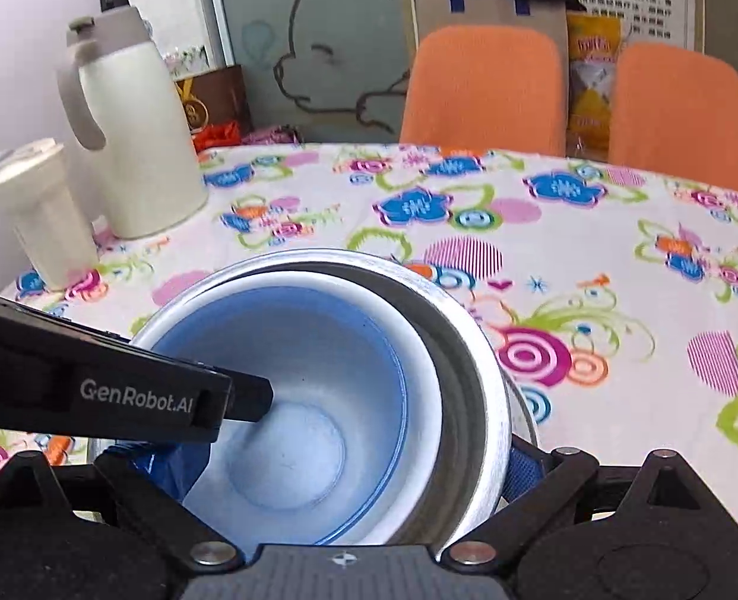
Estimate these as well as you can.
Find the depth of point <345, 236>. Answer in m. 0.387 meters
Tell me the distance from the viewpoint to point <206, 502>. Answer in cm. 13.3 centimeters
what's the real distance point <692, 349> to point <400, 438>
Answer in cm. 23.7 centimeters
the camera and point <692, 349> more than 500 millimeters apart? Nope
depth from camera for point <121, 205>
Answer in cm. 42.3 centimeters
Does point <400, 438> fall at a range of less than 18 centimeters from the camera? Yep
